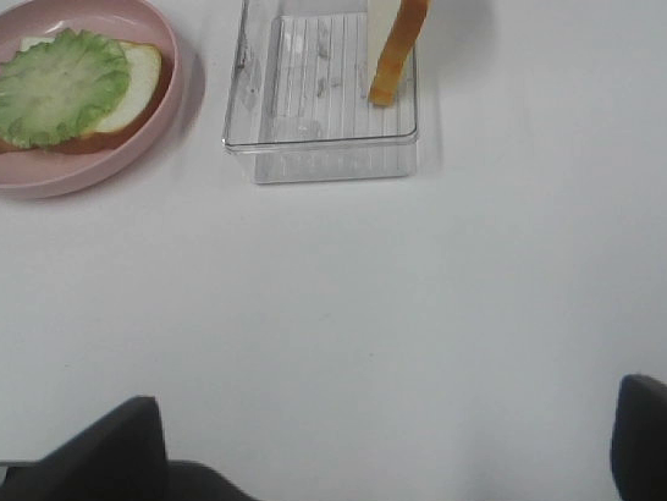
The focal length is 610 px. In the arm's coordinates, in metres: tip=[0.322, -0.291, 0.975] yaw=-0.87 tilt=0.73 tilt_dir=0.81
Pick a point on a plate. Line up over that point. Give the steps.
Plate: at (33, 174)
Going straight down, the gripper lands at: (407, 479)
Error right in the picture: about -0.273 m
Error up in the picture: about 0.219 m
Picture right, in the arm's axes = (cos(yaw), sin(yaw)) = (cos(-0.87), sin(-0.87)) = (0.645, -0.764)
Picture up, in the arm's axes = (-sin(yaw), cos(yaw)) = (0.764, 0.645)
Move = error right * picture right + error up * picture up = -0.273 * (0.645, -0.764) + 0.219 * (0.764, 0.645) = (-0.009, 0.350) m
New position = tip + move = (0.322, -0.291) + (-0.009, 0.350) = (0.313, 0.059) m
Length of the move = sqrt((-0.009)^2 + 0.350^2) = 0.350 m
Lined up before moving (within 0.02 m)? 0.350 >= 0.02, so no
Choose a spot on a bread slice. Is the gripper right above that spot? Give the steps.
Bread slice: at (392, 60)
Going straight down, the gripper lands at: (407, 479)
Error right in the picture: about -0.004 m
Error up in the picture: about 0.271 m
Picture right, in the arm's axes = (cos(yaw), sin(yaw)) = (cos(-0.87), sin(-0.87)) = (0.645, -0.764)
Picture up, in the arm's axes = (-sin(yaw), cos(yaw)) = (0.764, 0.645)
Move = error right * picture right + error up * picture up = -0.004 * (0.645, -0.764) + 0.271 * (0.764, 0.645) = (0.204, 0.178) m
New position = tip + move = (0.322, -0.291) + (0.204, 0.178) = (0.526, -0.113) m
Length of the move = sqrt(0.204^2 + 0.178^2) = 0.271 m
Lined up (within 0.02 m)? 0.271 >= 0.02, so no
